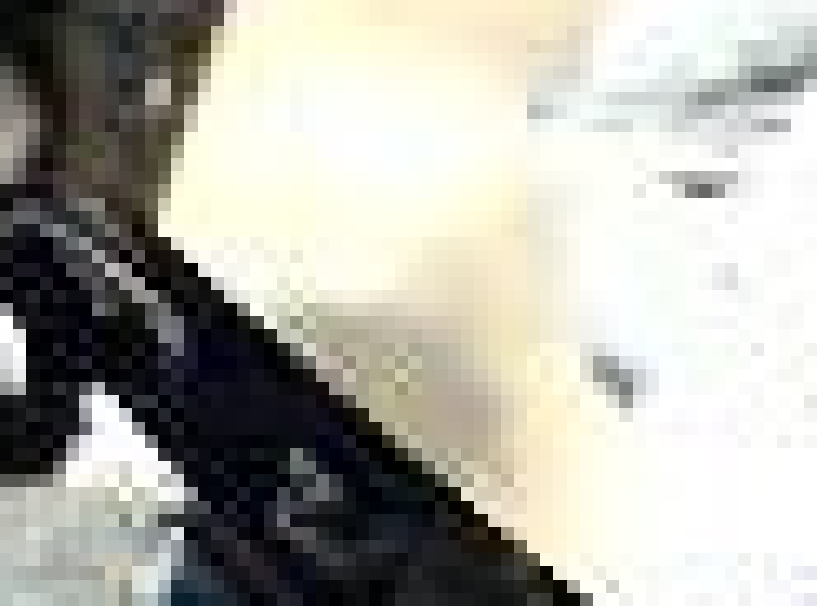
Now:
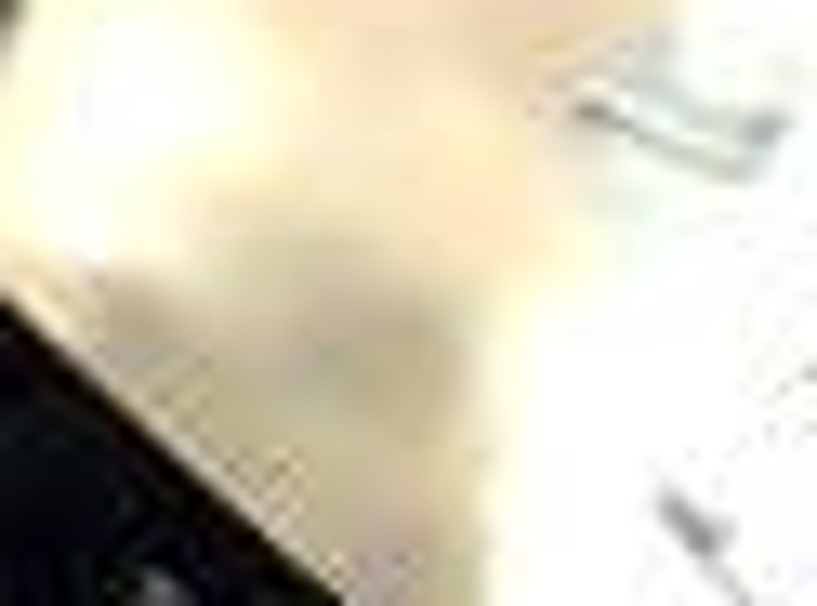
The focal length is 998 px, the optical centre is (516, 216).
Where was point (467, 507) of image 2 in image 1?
[486, 380]
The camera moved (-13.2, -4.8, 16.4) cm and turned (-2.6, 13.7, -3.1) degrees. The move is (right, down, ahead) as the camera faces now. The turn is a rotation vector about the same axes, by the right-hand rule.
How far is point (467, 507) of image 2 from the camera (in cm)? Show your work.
In image 1: (486, 380)
Lens distortion: small
Corrected for the turn = (486, 380) rotated by (2.6, -13.7, 3.1) degrees = (234, 330)
Disparity in x = 234 - 467 = -233 px
Pixels from centre = 234 - 516 = -282 px
Depth = (focal length · move right - pixels from centre · move ahead) / disparity = (998 · (-13.2) - (-282) · 16.4) / (-233) = (-13173.6 - (-4624.8)) / (-233) = -8548.8 / (-233) = 36.7 cm
